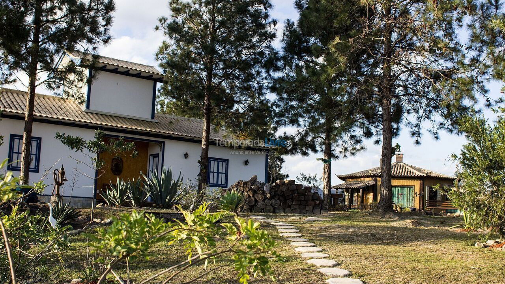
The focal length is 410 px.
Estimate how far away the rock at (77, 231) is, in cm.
733.6
